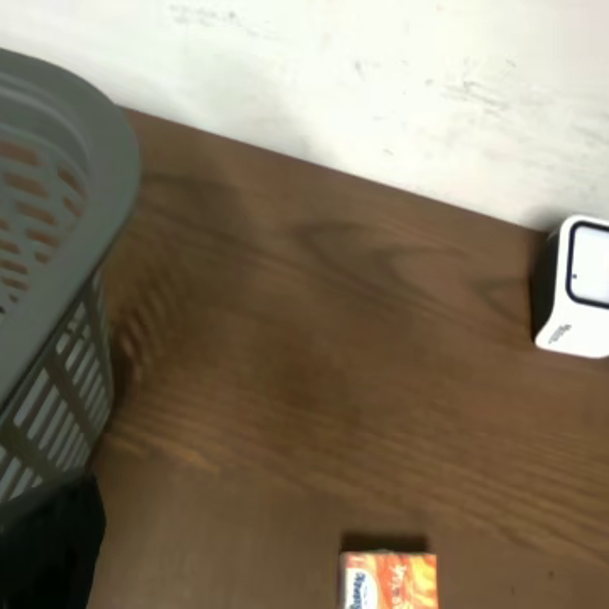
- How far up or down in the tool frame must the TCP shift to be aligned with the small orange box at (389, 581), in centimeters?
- Move 28.7 cm down.
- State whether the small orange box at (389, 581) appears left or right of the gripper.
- From what I can see, right.
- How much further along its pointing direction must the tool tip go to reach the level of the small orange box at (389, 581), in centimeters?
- The small orange box at (389, 581): 20.2 cm.
